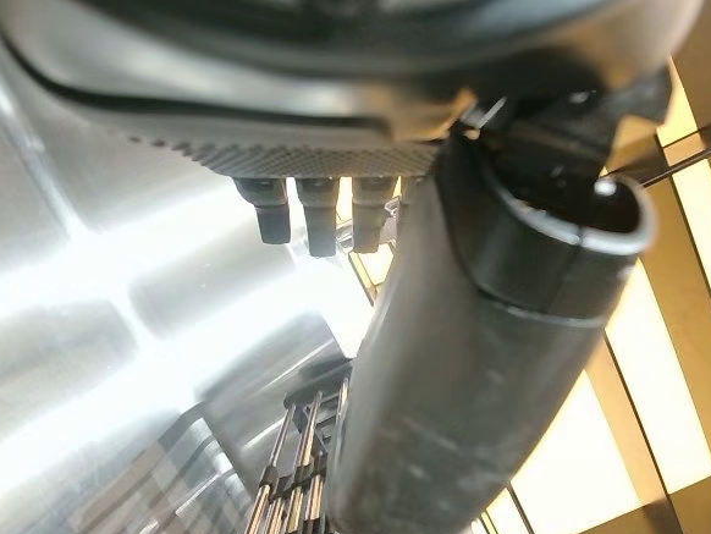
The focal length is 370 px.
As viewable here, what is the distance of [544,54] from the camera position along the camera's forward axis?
0.151 feet

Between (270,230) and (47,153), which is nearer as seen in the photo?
(270,230)

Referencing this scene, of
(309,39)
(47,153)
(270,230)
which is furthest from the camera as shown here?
(47,153)

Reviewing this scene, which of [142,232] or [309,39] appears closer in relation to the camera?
[309,39]

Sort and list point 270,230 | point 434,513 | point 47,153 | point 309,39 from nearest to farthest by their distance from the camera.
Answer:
1. point 309,39
2. point 434,513
3. point 270,230
4. point 47,153

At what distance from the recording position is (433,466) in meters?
0.063

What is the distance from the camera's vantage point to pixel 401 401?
62mm

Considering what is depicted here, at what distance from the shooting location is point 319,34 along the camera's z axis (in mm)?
46

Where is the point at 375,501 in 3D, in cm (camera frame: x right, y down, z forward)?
(0.4, 4.8, 7.4)

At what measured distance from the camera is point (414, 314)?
0.057m

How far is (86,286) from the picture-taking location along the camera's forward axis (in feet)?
1.155

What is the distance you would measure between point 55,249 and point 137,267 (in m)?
0.064

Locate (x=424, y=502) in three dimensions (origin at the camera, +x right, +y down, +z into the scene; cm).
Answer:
(1.3, 4.5, 6.8)

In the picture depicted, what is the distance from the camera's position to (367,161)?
0.264ft

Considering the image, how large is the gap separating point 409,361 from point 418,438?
14 mm

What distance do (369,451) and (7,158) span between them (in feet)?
1.406

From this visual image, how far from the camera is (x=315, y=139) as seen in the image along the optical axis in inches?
2.55

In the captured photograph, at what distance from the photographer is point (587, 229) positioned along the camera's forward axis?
0.156 feet

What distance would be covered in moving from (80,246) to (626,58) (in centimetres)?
42.9

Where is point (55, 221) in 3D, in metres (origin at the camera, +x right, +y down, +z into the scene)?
(-0.274, -0.041, 0.352)

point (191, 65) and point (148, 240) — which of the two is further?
point (148, 240)
